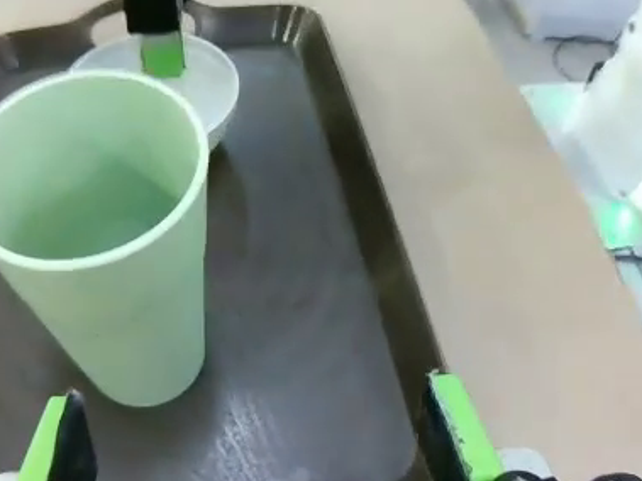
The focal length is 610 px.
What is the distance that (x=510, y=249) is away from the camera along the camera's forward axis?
0.40 m

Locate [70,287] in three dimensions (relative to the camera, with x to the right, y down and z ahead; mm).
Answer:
(-77, 15, 178)

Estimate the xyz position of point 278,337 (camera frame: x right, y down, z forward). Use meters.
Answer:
(-0.023, 0.054, 0.339)

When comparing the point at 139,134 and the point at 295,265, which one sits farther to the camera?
the point at 295,265

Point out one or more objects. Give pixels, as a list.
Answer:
- green cup (99,237)

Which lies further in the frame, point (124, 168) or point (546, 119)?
point (546, 119)

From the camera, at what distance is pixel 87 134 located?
0.24 meters

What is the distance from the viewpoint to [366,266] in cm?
37.2

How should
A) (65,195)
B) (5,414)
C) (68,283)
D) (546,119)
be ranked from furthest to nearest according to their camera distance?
1. (546,119)
2. (5,414)
3. (65,195)
4. (68,283)

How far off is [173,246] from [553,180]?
13.05 inches

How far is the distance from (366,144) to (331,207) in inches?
1.88

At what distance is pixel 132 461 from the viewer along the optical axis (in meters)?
0.29

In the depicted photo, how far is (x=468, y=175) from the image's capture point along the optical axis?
16.95 inches

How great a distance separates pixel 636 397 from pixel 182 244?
29.7cm

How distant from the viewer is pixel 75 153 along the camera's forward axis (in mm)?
242

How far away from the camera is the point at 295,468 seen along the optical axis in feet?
0.98

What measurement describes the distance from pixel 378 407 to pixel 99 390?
151 mm

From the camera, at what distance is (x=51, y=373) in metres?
0.31
